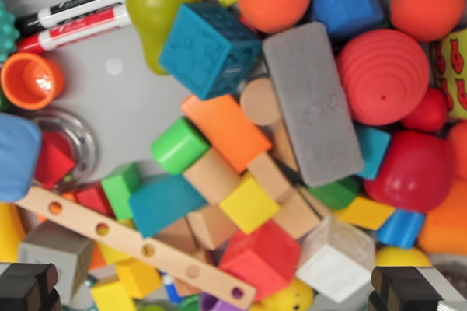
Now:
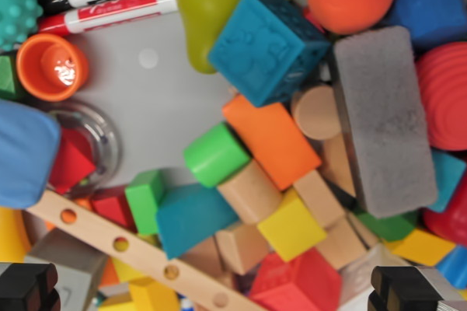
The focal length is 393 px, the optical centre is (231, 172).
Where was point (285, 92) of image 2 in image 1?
[229, 86]
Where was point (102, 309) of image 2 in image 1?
[94, 290]
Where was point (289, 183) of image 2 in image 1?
[244, 165]
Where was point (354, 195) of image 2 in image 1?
[297, 170]
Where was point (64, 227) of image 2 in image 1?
[52, 217]
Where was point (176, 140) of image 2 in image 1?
[145, 135]
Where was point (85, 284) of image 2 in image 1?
[72, 263]
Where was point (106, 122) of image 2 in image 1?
[82, 125]
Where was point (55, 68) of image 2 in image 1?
[35, 81]
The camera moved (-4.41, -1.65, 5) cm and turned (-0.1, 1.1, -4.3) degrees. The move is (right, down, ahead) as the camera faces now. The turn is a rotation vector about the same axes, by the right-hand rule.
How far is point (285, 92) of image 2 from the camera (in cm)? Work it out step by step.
In image 1: (229, 86)
Lens distortion: small
Without the rotation = (229, 86) rotated by (0.1, -1.1, 4.3) degrees = (228, 85)
Disparity in x = 228 - 285 = -57 px
Pixels from centre = 228 - 231 = -3 px
Depth = (focal length * move right - pixels from centre * move ahead) / disparity = (393 * (-4.41) - (-3) * 5) / (-57) = (-1733.13 - (-15)) / (-57) = -1718.13 / (-57) = 30.1 cm
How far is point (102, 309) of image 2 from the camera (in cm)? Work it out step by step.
In image 1: (94, 290)
Lens distortion: small
Without the rotation = (94, 290) rotated by (0.1, -1.1, 4.3) degrees = (77, 279)
Disparity in y = 279 - 309 = -30 px
Pixels from centre = 279 - 172 = 107 px
Depth = (focal length * move down - pixels from centre * move ahead) / disparity = (393 * (-1.65) - 107 * 5) / (-30) = (-648.45 - 535) / (-30) = -1183.45 / (-30) = 39.4 cm
